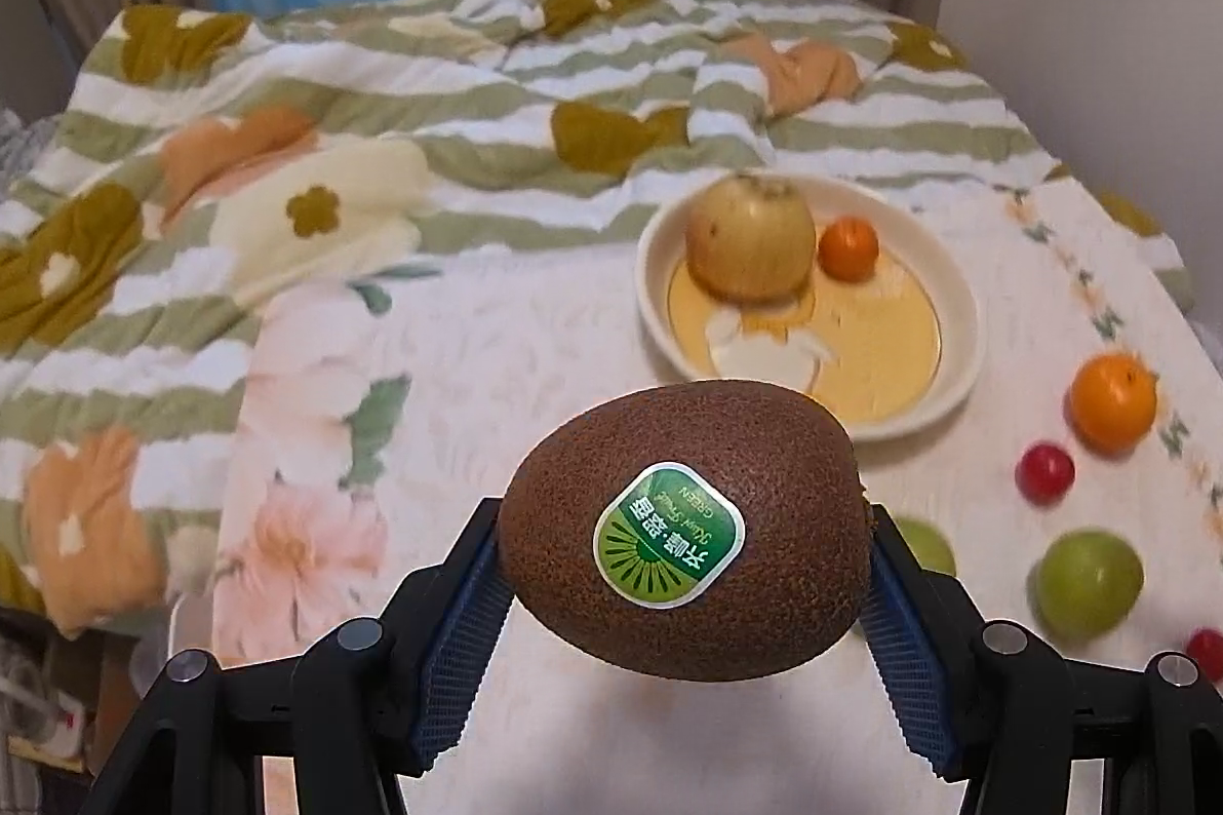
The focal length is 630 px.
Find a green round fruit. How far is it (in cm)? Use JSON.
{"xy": [1091, 576], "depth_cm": 22.9}
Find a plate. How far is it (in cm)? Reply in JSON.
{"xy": [903, 238], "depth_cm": 39.3}
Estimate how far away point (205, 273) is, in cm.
56.6
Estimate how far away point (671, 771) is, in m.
0.212
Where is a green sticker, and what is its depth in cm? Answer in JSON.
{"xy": [669, 535], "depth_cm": 8.4}
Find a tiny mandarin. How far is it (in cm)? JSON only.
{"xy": [1108, 404], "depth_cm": 30.3}
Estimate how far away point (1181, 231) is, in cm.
77.1
